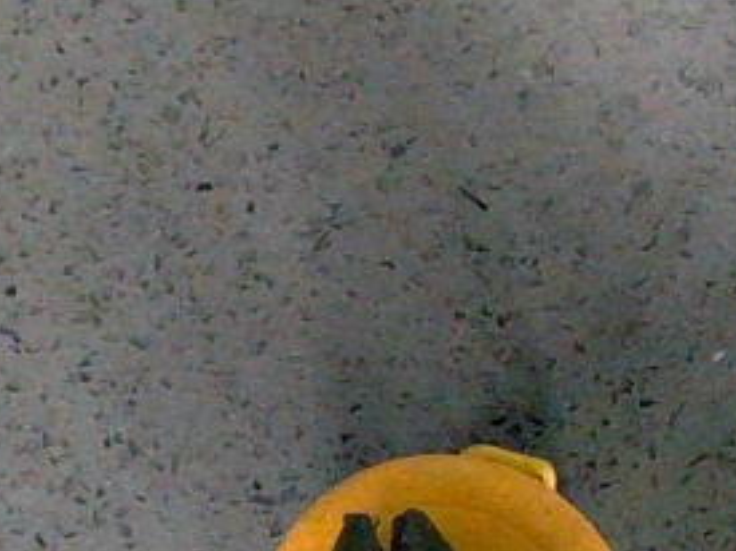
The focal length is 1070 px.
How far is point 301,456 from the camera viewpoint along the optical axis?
0.178 meters

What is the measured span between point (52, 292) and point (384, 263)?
60 mm

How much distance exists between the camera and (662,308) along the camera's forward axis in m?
0.177

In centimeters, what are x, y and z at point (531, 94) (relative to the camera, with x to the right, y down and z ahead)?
(2.8, -3.2, 19.0)

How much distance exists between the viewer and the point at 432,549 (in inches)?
3.61

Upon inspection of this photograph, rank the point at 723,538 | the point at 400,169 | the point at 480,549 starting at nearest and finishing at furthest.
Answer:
the point at 480,549, the point at 723,538, the point at 400,169

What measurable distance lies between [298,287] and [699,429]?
7.0cm

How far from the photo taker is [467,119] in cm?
19.0

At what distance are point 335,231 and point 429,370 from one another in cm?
3.0

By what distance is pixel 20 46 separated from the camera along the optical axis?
0.203 metres

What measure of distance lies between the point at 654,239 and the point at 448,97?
0.142 feet

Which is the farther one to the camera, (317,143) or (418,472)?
(317,143)

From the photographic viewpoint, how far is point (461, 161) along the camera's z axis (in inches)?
7.39

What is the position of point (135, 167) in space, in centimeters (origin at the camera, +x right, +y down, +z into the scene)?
(-4.3, -2.0, 19.4)

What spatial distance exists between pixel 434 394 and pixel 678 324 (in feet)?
0.135

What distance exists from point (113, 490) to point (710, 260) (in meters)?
0.107

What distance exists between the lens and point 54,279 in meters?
0.190

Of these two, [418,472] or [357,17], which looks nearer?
[418,472]

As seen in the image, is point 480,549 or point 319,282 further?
point 319,282

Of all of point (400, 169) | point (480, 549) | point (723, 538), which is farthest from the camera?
point (400, 169)

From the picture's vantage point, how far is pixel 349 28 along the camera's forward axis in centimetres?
19.7

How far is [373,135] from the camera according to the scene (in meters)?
0.191

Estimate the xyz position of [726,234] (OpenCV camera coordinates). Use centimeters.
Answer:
(5.9, -0.7, 17.9)
